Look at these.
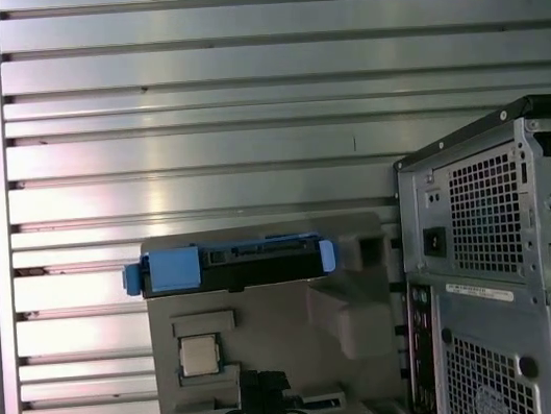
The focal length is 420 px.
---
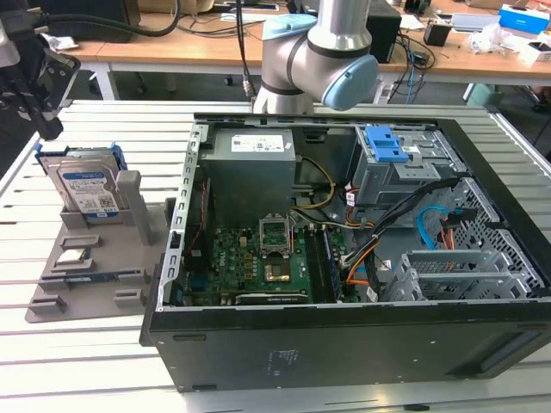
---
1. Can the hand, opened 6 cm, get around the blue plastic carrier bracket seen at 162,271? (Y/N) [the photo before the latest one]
Y
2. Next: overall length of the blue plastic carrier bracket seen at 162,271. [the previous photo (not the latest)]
10.9 cm
